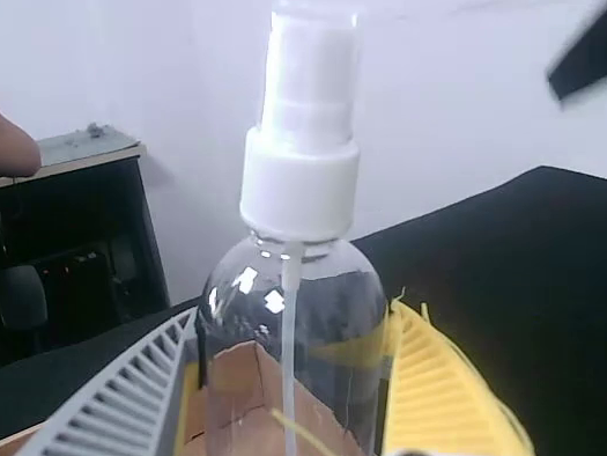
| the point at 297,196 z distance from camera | 10.3 centimeters. |
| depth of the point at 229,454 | 11.7 centimeters. |
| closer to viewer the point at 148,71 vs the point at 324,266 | The point at 324,266. |
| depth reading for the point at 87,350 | 46.6 centimeters. |
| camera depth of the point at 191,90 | 142.2 centimeters. |
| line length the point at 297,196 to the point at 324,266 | 1.6 centimeters. |
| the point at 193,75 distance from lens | 139.2 centimeters. |
